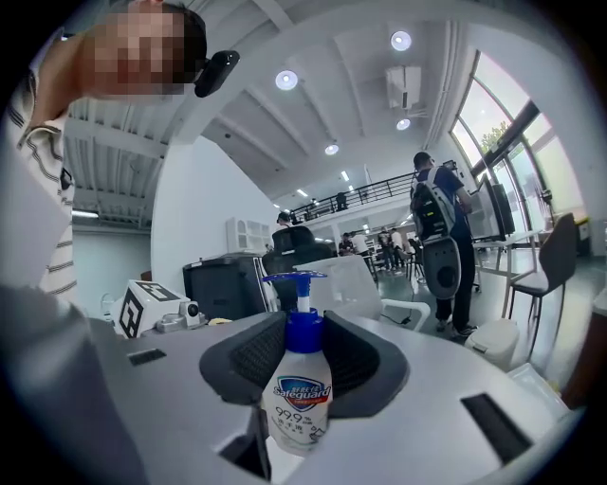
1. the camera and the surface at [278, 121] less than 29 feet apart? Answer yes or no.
yes
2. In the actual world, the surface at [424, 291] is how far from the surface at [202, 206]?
13.9 feet
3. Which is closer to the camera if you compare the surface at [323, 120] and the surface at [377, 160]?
the surface at [323, 120]
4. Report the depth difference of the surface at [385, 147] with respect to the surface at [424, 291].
8.6 feet
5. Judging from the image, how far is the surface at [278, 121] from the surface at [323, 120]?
5.3 feet
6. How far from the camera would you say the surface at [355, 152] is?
17.2 feet
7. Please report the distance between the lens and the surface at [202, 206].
6.8 feet
